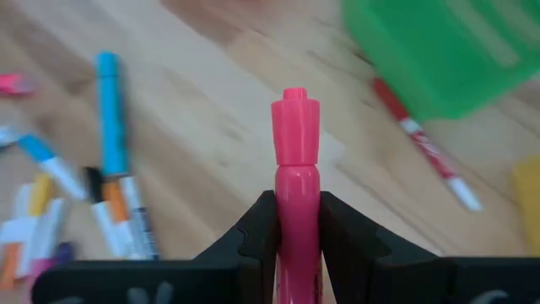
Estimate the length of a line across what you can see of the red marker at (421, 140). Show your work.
Actual span ≈ 13.7 cm
Edges: (374, 81), (477, 210)
Apparent span = sqrt((477 - 374)^2 + (210 - 81)^2) = 165 px
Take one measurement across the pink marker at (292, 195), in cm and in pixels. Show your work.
Actual span ≈ 1.5 cm
Edges: (276, 196), (319, 195)
Apparent span = sqrt((319 - 276)^2 + (196 - 195)^2) = 43 px
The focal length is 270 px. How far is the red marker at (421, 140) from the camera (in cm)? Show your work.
Depth = focal length * actual span / apparent span = 270 * 13.7 / 165 = 22.4 cm
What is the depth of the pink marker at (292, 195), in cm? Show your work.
Depth = focal length * actual span / apparent span = 270 * 1.5 / 43 = 9.4 cm
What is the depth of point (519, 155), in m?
0.231
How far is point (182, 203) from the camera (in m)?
0.242
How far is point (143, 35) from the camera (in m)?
0.279
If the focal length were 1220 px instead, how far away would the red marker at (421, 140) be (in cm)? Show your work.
Depth = focal length * actual span / apparent span = 1220 * 13.7 / 165 = 101.3 cm
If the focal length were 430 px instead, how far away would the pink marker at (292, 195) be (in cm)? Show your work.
Depth = focal length * actual span / apparent span = 430 * 1.5 / 43 = 15.0 cm
